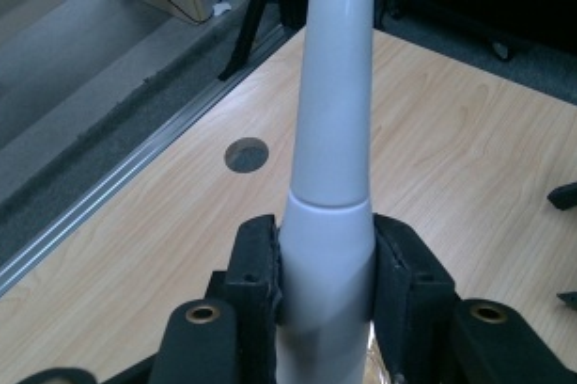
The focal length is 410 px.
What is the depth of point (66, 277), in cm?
40.4
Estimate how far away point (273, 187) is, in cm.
42.4
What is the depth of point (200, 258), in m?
0.395
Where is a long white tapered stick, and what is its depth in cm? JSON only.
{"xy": [327, 224], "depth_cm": 8.3}
